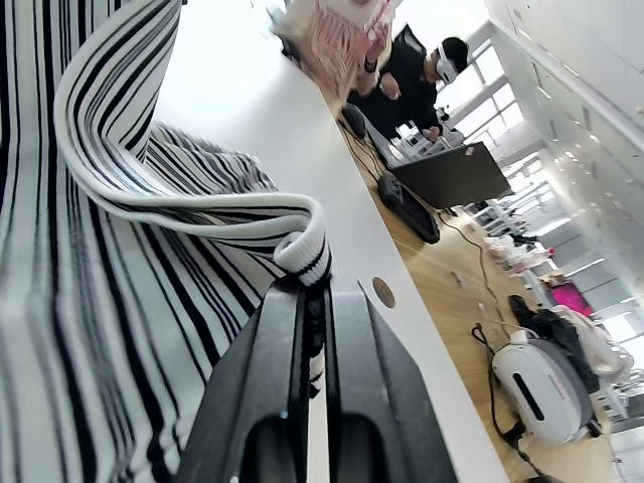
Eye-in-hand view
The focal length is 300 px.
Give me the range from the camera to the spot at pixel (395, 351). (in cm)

About 6.4 centimeters from the camera.

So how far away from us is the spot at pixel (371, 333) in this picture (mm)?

67 millimeters from the camera.

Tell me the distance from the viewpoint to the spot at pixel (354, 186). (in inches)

About 23.3 inches from the camera.

